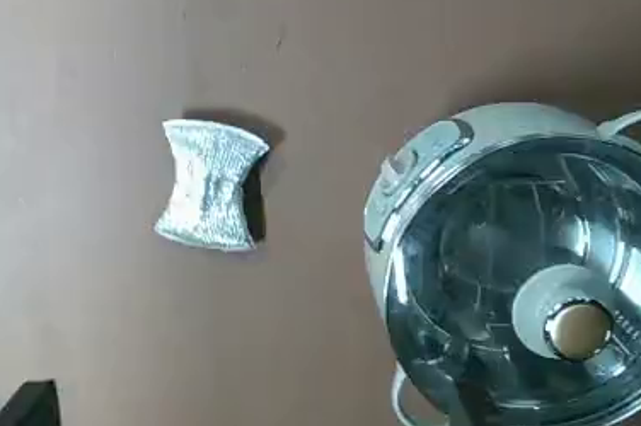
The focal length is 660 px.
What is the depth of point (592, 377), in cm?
50.0
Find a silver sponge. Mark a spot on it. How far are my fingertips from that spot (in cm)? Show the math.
Where the fingertips would meet: pixel (261, 387), depth ≈ 15.6 cm
Silver sponge: pixel (208, 184), depth ≈ 58.5 cm
Forward = object depth - fingertip depth = 58.5 - 15.6 = 42.9 cm
Right of the fingertips ≈ -7.0 cm
Down from the fingertips ≈ -2.9 cm
Total distance = √(forward² + right² + down²) = √(42.9² + (-7.0)² + (-2.9)²) = 43.6 cm
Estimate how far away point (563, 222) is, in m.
0.574
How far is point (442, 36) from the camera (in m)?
0.567
